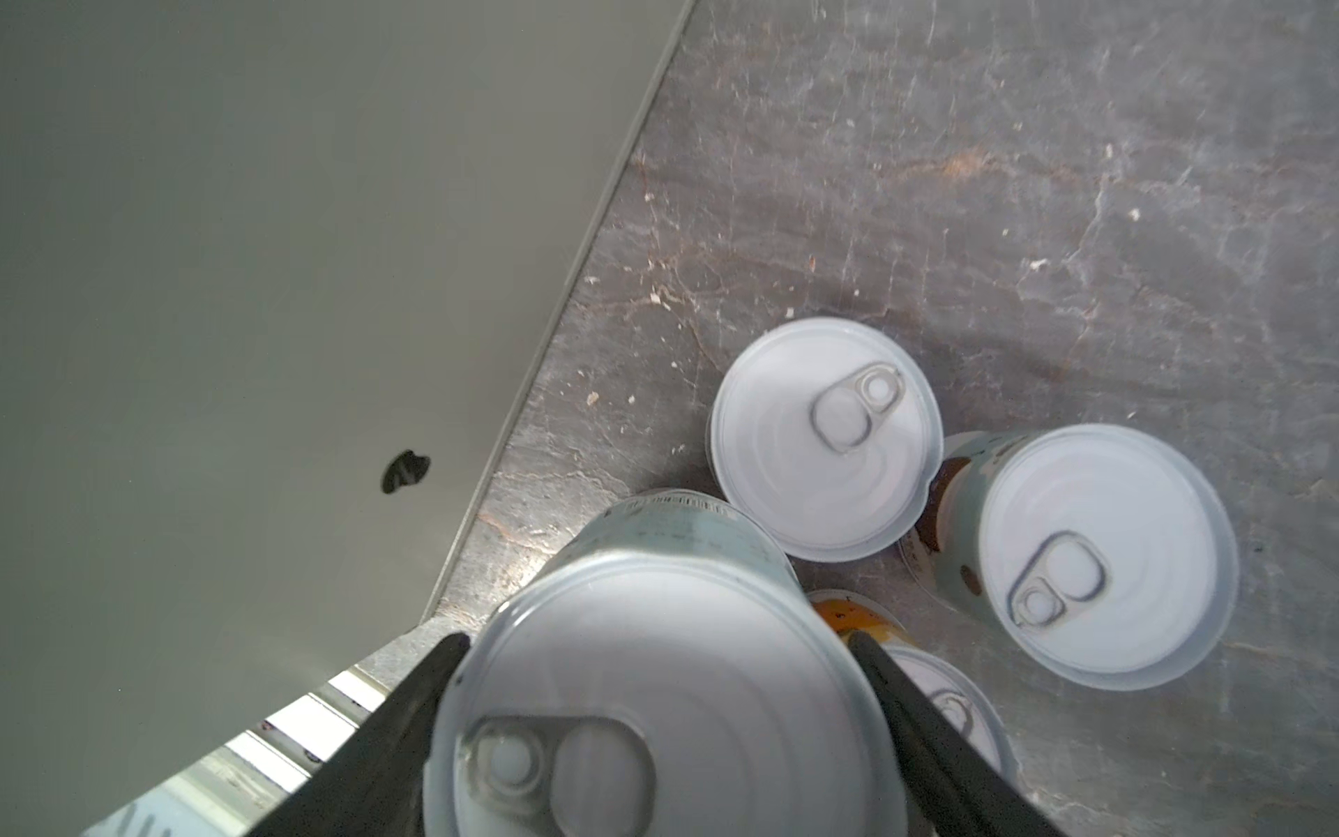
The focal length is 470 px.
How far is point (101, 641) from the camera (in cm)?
8.6
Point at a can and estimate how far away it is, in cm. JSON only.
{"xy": [1071, 536], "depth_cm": 14.6}
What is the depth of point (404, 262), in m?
0.121
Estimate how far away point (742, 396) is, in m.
0.159
